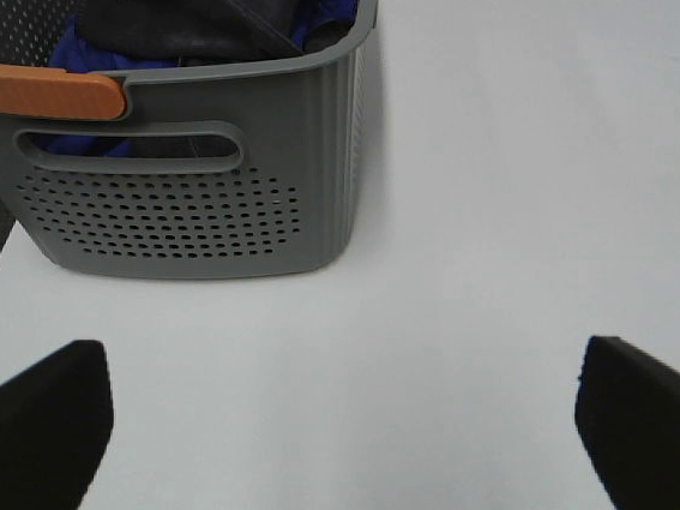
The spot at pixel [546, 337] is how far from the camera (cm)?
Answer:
40.7
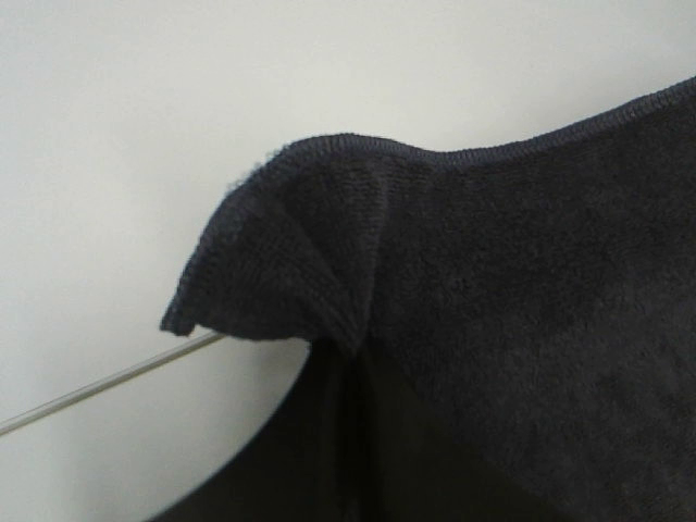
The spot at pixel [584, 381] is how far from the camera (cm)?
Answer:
19.0
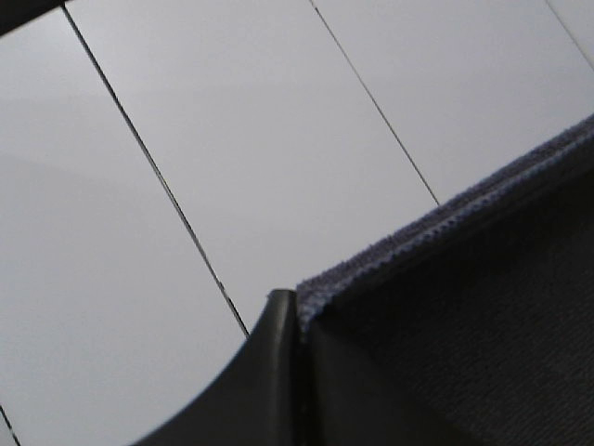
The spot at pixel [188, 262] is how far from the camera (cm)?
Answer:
75.1
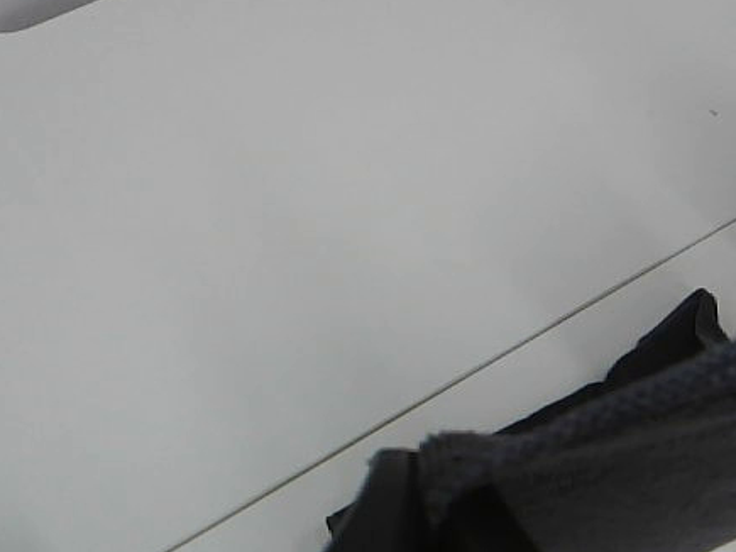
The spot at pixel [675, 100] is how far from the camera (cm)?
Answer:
72.0
